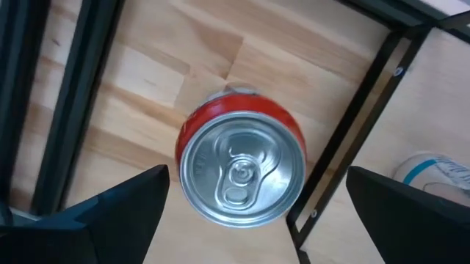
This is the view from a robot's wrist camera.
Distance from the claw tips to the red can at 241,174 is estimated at 0.5 inches.
